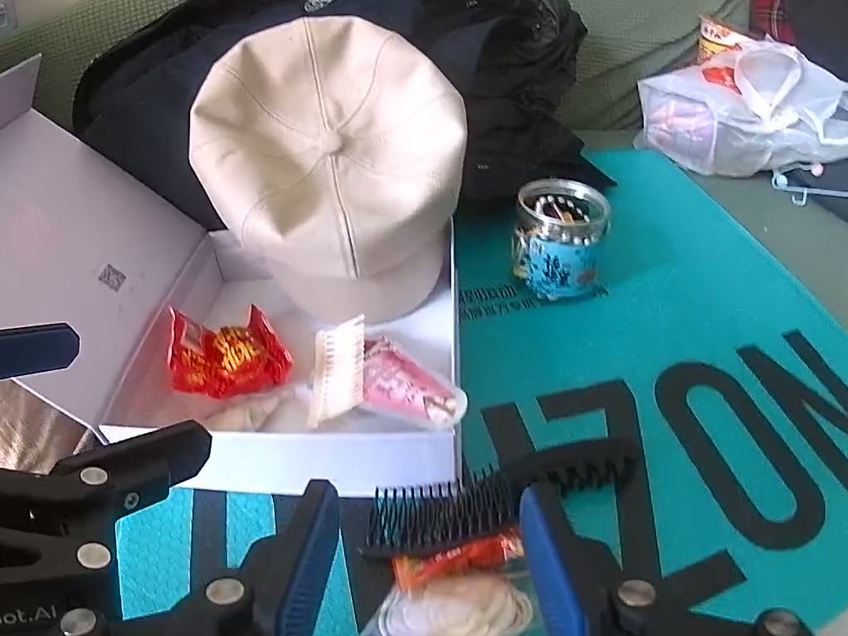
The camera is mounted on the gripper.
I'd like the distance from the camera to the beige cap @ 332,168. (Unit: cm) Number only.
36.9
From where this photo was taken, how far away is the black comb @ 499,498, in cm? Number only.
27.2
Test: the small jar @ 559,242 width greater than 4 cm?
Yes.
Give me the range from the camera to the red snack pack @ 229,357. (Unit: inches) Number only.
13.4
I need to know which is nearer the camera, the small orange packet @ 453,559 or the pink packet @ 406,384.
small orange packet
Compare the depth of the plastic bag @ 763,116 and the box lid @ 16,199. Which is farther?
plastic bag
